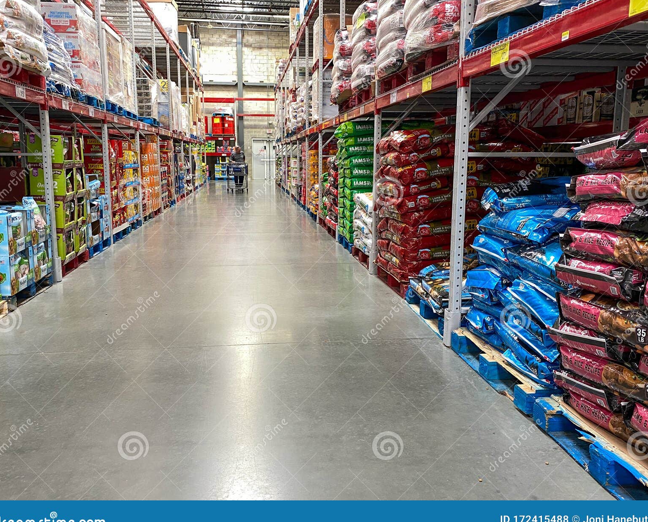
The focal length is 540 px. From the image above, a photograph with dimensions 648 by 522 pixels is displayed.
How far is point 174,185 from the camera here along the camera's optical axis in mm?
16038

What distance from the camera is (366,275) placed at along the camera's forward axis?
6.45m

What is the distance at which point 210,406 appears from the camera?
307cm

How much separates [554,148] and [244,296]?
3.14 meters

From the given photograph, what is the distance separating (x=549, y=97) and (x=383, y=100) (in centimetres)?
159

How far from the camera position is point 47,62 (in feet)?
18.4

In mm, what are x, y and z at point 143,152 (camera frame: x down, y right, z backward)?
(-2345, -3879, -11718)

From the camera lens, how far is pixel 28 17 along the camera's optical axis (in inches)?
201

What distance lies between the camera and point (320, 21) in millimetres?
8928

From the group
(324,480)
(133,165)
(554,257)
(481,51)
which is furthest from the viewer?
(133,165)

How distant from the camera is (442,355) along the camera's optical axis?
3.83 metres

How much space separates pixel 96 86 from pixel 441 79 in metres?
5.82

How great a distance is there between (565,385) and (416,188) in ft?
8.69

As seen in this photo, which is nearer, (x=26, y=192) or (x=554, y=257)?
(x=554, y=257)

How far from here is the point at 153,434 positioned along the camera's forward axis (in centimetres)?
272

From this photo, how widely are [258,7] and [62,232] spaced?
74.9 feet

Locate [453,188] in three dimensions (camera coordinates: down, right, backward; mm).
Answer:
(-523, 943, -3950)

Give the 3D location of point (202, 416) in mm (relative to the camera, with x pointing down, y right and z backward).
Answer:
(841, -658, -2932)

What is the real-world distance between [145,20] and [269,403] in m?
12.2

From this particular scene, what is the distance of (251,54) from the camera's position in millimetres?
29432

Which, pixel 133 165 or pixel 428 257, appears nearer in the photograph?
pixel 428 257

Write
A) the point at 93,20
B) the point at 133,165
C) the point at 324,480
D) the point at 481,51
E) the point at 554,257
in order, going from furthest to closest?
the point at 133,165, the point at 93,20, the point at 481,51, the point at 554,257, the point at 324,480
